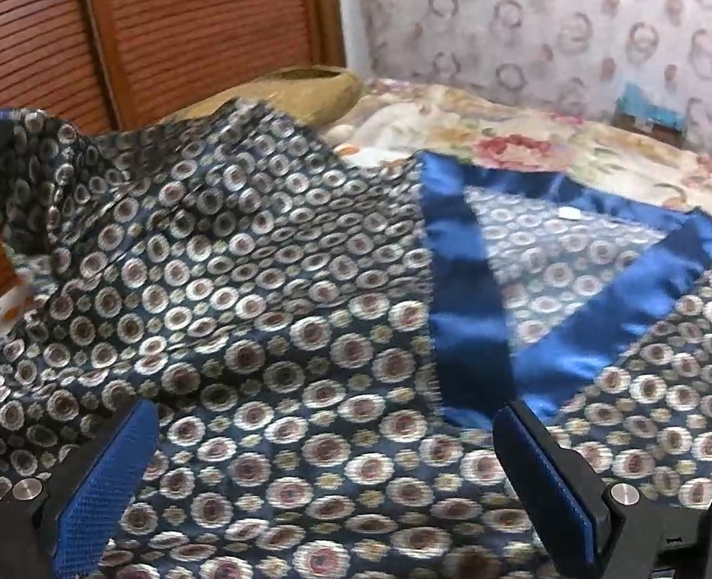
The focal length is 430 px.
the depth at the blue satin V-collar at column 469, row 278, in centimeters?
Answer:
21.1
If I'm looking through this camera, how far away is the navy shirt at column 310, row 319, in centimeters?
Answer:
18.6
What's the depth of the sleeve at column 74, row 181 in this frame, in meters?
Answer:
0.203
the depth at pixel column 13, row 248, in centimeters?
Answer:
19.1
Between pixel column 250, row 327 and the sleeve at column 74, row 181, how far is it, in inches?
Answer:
5.6
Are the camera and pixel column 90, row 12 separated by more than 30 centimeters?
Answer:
yep
